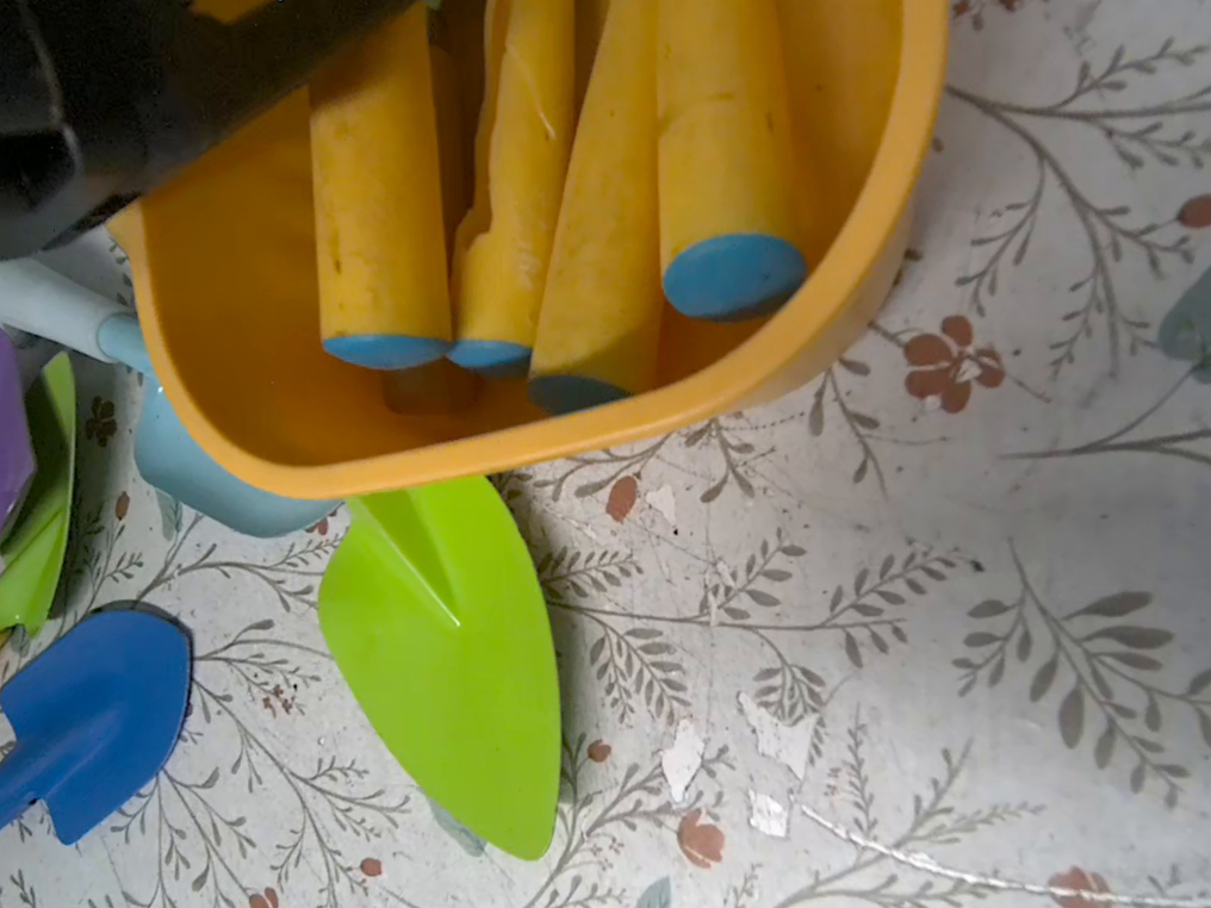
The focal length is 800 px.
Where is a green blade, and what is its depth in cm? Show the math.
Position in the image: (16, 604)
Opposite edges: (4, 630), (72, 375)
Size in the image = sqrt((72 - 4)^2 + (630 - 375)^2) = 264 px
Physical size: about 9.7 cm
Depth = focal length * physical size / size in the image = 800 * 9.7 / 264 = 29.4 cm
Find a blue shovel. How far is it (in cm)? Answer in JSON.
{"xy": [94, 703], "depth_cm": 28.3}
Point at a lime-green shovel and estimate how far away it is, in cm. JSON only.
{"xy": [436, 624], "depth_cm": 22.6}
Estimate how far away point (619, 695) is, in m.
0.205
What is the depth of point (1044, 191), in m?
0.160
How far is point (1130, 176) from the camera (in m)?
0.154
